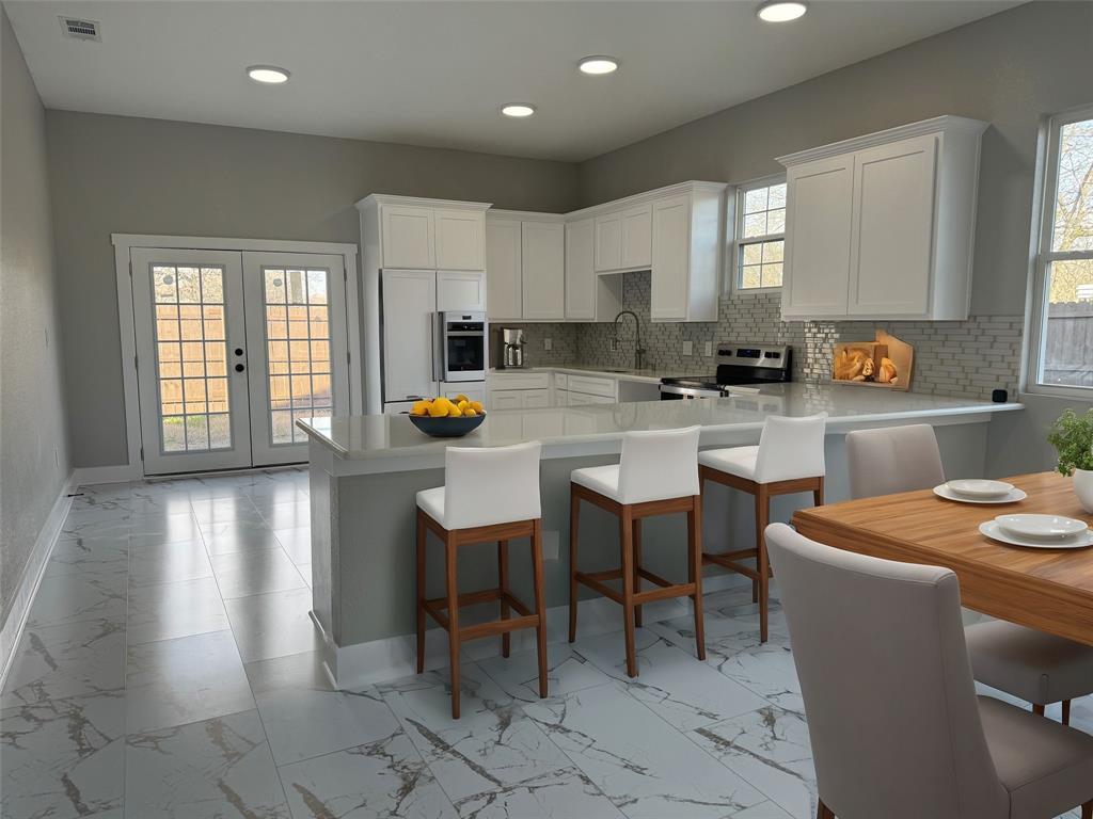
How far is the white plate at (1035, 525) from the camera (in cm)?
173.7
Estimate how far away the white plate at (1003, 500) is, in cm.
210.0
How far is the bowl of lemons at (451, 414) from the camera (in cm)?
283.4
